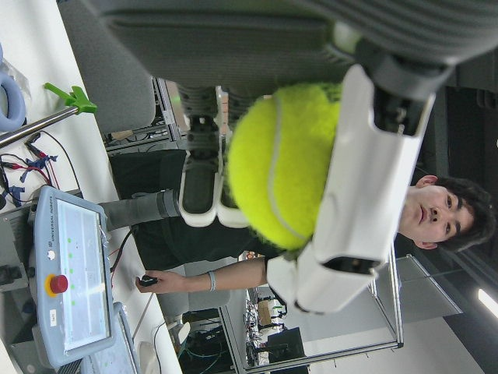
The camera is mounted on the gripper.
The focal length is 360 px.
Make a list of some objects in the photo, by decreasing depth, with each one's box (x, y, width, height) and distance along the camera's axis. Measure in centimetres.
1. grey office chair: [58, 0, 98, 134]; 127.3 cm
2. green plastic clamp: [44, 83, 53, 32]; 90.8 cm
3. metal rod: [0, 106, 79, 42]; 56.4 cm

